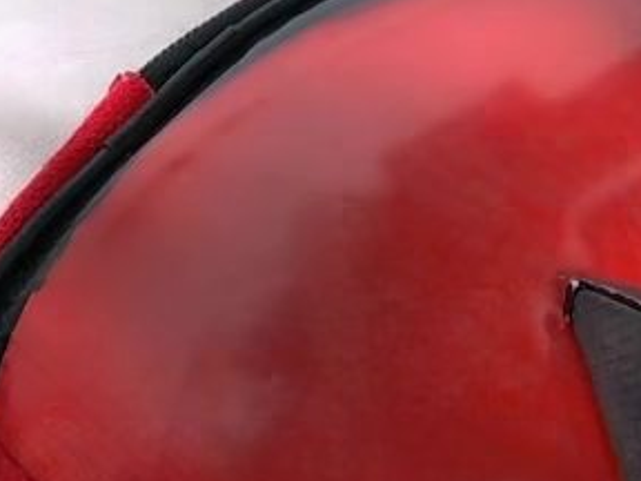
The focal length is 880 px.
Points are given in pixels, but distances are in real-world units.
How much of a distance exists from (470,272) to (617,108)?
0.033 metres

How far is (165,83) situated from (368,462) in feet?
0.176

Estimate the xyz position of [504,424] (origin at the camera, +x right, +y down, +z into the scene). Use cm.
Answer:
(2.0, 2.1, 10.3)

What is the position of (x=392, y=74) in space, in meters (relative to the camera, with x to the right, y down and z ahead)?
(0.009, -0.022, 0.121)

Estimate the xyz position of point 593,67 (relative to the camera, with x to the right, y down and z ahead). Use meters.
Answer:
(0.036, -0.023, 0.126)

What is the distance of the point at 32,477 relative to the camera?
0.287 feet

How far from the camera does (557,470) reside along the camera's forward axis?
0.100 m

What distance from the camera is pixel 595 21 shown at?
5.08 inches

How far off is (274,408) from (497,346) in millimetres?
28

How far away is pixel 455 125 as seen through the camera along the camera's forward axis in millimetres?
120

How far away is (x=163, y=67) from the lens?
11.5 cm

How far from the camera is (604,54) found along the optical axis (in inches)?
5.02

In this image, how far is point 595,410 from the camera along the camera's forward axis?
4.01 inches

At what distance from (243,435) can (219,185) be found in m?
0.031

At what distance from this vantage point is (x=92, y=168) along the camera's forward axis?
0.351 ft

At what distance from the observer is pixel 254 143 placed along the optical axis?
0.367 feet

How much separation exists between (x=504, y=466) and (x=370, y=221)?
0.107ft
